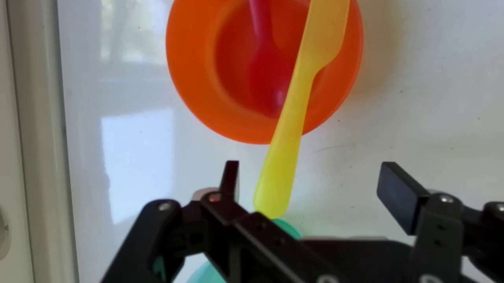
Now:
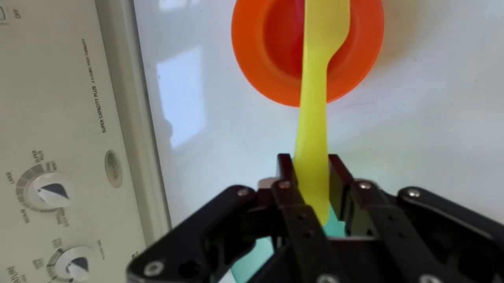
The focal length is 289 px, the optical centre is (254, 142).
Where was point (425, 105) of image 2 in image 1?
[416, 149]
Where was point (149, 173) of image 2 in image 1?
[58, 238]
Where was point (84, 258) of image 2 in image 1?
out of view
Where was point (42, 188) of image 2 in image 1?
out of view
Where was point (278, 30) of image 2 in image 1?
[233, 53]
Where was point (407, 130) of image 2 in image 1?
hidden
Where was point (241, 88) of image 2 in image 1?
[186, 124]
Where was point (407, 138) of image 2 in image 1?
hidden
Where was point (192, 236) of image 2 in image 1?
on the gripper
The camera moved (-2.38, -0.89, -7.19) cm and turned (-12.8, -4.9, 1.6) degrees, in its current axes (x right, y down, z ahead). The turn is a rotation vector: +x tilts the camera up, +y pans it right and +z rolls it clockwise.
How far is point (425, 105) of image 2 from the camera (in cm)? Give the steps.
Same point in image 1: (416, 149)
Lens distortion: small
Corrected for the turn = (416, 149) rotated by (12.8, 4.9, -1.6) degrees = (454, 77)
Shift in x = 454 - 425 = 29 px
Pixels from centre = 454 - 254 = 200 px
Depth = (focal length * move right - pixels from centre * move ahead) / shift = (289 * (-2.38) - 200 * (-7.19)) / 29 = (-687.82 - (-1438)) / 29 = 750.18 / 29 = 25.9 cm
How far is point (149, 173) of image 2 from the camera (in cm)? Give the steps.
Same point in image 1: (58, 238)
Lens distortion: small
Corrected for the turn = (58, 238) rotated by (12.8, 4.9, -1.6) degrees = (102, 172)
Shift in x = 102 - 149 = -47 px
Pixels from centre = 102 - 254 = -152 px
Depth = (focal length * move right - pixels from centre * move ahead) / shift = (289 * (-2.38) - (-152) * (-7.19)) / (-47) = (-687.82 - 1092.88) / (-47) = -1780.7 / (-47) = 37.9 cm
